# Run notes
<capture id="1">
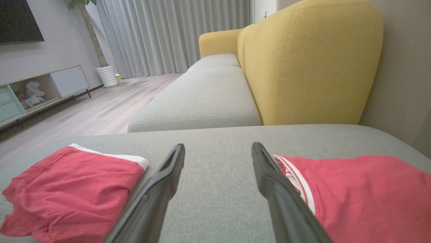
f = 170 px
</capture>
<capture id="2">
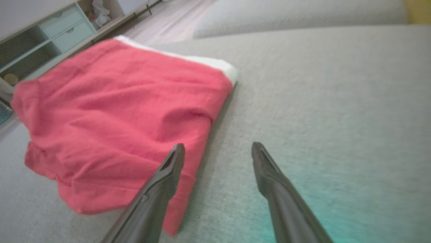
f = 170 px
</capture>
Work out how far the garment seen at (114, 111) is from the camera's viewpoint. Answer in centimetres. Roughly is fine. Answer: 13 centimeters.
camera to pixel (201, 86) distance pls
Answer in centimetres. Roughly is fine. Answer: 15 centimeters.
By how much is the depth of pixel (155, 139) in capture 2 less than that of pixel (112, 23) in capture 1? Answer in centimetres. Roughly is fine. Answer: 322 centimeters.
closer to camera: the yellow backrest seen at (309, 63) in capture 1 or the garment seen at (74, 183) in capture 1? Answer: The garment.
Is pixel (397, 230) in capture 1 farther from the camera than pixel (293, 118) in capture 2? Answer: Yep.
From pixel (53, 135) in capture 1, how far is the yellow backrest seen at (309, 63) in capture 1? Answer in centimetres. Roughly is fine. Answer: 209 centimeters.
